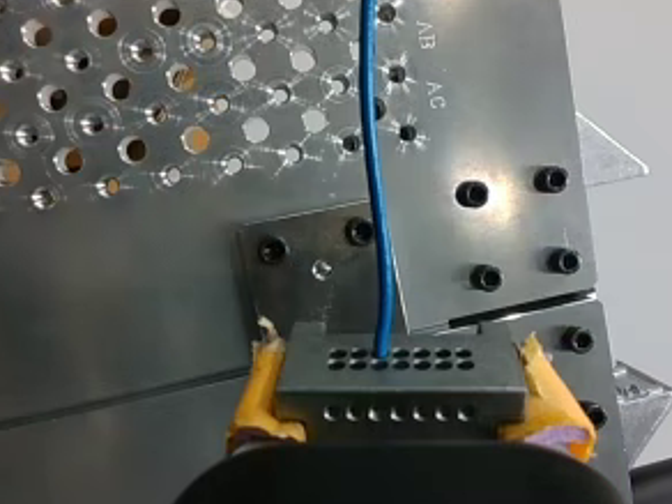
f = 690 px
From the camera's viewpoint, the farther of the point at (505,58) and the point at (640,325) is the point at (640,325).
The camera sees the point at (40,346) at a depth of 9.3 inches.
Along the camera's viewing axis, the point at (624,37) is 10.8 inches out.
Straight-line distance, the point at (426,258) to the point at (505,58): 3.0 inches.
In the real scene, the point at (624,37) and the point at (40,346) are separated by 9.7 inches, point to point.
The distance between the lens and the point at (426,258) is 9.7 inches.
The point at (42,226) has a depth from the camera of 9.2 inches.
